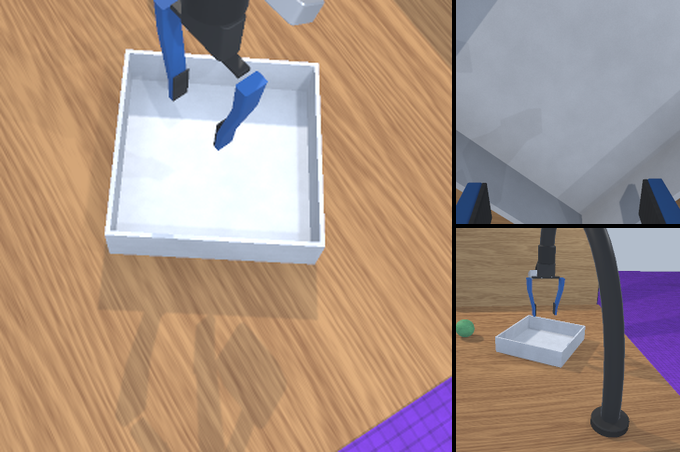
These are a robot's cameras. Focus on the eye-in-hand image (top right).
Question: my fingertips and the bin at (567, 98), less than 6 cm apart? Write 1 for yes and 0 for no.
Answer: 0

